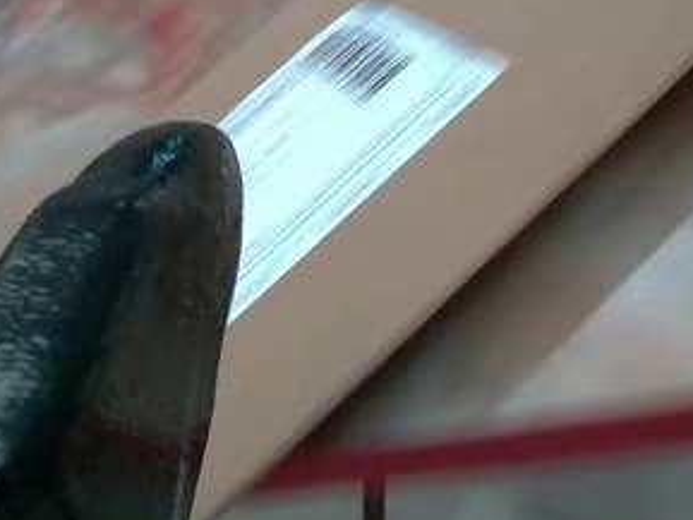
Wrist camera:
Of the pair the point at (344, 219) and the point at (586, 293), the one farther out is the point at (344, 219).
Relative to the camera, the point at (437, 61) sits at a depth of 249 millimetres.
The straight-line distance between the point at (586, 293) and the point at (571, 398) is 22 millimetres.
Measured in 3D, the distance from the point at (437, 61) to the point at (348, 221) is 55 millimetres.
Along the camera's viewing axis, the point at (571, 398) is 175 millimetres out.
